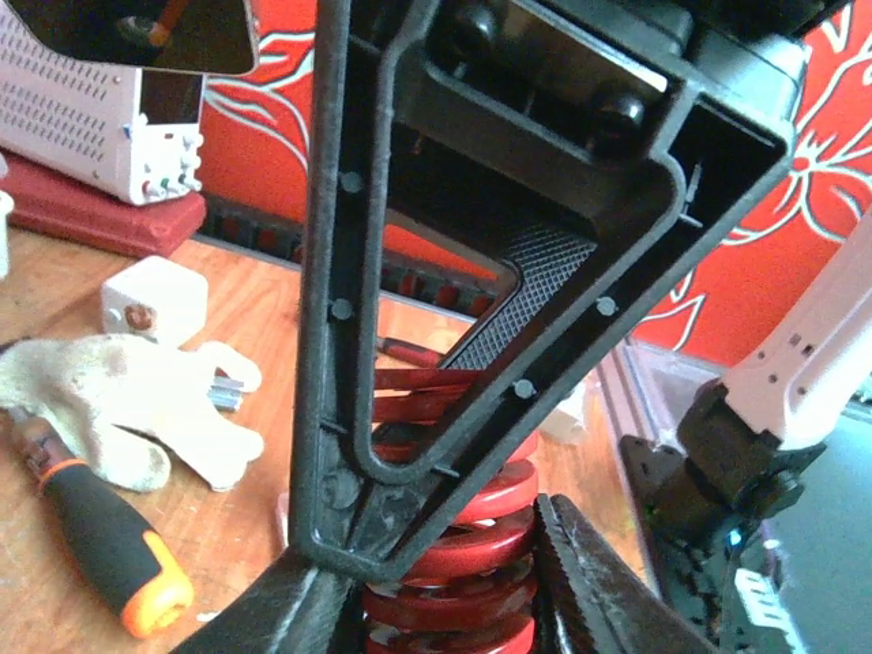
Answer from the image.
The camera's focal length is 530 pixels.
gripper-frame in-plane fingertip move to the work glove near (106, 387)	23.0 centimetres to the left, 11.3 centimetres down
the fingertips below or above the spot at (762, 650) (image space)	above
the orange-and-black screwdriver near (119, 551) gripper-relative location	17.3 centimetres to the left, 15.0 centimetres down, 12.6 centimetres forward
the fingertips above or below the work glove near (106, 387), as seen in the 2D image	below
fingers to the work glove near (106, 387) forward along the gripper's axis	22.8 centimetres
